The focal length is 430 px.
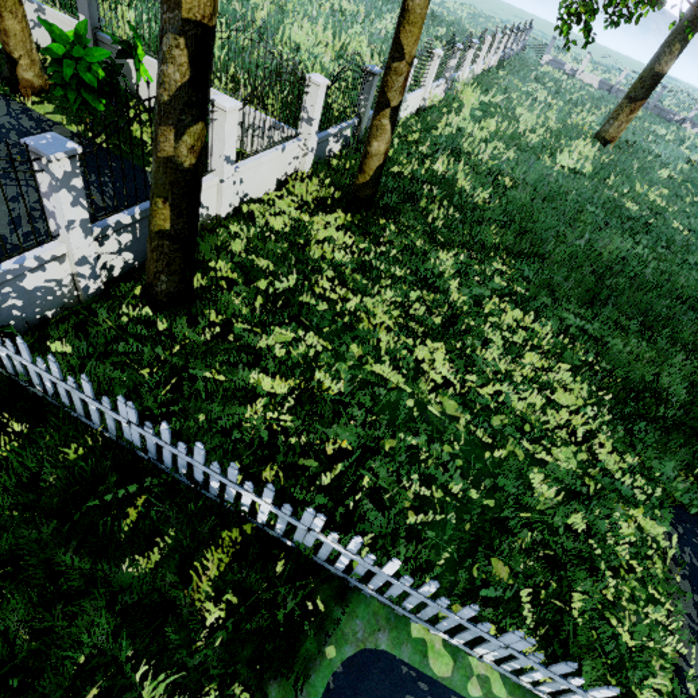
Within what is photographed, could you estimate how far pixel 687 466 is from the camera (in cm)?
808

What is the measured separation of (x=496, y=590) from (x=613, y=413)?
4.68 m

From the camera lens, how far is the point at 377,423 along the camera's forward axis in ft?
21.3

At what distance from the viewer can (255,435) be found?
606cm

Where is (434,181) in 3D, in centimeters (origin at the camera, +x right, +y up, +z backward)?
(275, 532, -1381)

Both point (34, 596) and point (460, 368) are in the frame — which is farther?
point (460, 368)

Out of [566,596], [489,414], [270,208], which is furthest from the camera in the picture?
[270,208]

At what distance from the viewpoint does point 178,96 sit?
17.1 feet

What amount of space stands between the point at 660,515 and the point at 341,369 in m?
5.61

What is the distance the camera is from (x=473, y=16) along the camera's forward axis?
150 feet

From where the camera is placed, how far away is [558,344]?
9073mm

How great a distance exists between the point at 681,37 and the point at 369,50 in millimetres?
13595

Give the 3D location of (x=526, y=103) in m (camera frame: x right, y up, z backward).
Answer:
(9.85, 13.56, -23.90)

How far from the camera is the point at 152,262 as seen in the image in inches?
258

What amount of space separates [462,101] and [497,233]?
13955 millimetres

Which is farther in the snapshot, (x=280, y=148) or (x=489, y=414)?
(x=280, y=148)

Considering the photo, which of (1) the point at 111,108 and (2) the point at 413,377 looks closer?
(2) the point at 413,377

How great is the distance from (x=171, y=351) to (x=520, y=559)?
584 cm

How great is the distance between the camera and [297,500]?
18.6 feet

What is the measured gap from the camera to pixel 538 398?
789 cm

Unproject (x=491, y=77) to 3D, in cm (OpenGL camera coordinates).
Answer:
(831, 1573, -2525)

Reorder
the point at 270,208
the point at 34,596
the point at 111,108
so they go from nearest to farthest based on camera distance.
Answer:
the point at 34,596, the point at 270,208, the point at 111,108

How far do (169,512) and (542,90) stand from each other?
33.7m
